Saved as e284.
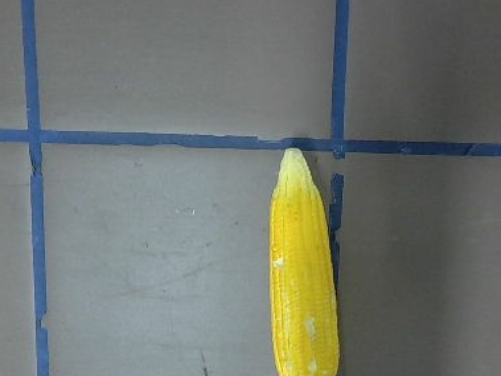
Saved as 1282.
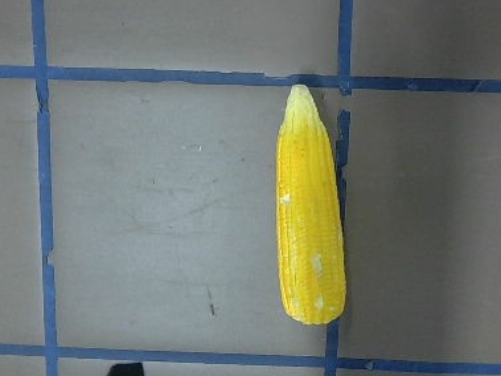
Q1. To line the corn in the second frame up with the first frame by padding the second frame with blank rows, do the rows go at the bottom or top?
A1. top

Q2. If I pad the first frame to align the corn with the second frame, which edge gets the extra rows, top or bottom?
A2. bottom

